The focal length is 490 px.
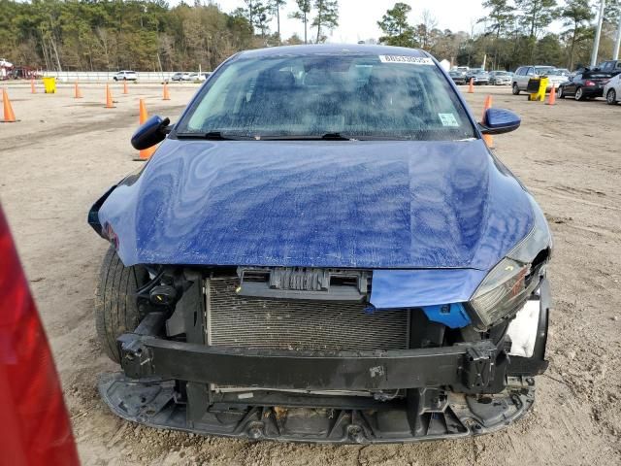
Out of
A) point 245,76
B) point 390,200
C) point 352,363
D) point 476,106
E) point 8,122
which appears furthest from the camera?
point 476,106

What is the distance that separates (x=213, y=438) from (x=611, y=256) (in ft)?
12.0

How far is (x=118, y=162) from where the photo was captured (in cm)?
807

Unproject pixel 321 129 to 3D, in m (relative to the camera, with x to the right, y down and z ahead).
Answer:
(0.06, -0.57, 2.72)

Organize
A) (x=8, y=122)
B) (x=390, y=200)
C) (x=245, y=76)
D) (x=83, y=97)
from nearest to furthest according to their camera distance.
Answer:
1. (x=390, y=200)
2. (x=245, y=76)
3. (x=8, y=122)
4. (x=83, y=97)

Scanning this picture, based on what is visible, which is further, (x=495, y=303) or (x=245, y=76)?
(x=245, y=76)

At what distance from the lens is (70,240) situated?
181 inches

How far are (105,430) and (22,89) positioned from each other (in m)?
36.2

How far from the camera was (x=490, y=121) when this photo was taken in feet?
10.00

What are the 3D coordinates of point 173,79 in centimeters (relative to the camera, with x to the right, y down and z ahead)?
(-1734, -1943, 6219)

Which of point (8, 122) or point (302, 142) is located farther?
point (8, 122)

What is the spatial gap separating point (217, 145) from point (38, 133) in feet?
35.1

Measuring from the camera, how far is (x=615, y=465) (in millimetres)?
1986

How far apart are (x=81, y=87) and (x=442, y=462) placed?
40388 mm

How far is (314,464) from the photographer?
2.01m

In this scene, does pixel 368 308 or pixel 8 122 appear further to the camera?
pixel 8 122

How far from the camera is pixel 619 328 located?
9.96 ft

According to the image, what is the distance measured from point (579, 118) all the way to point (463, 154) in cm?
1432

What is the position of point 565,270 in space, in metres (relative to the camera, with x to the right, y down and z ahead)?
(2.03, 0.30, 3.93)

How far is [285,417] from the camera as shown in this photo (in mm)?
1911

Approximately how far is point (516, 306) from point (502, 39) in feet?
272

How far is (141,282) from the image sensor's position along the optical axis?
2.26 m

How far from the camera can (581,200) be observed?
5.96 m
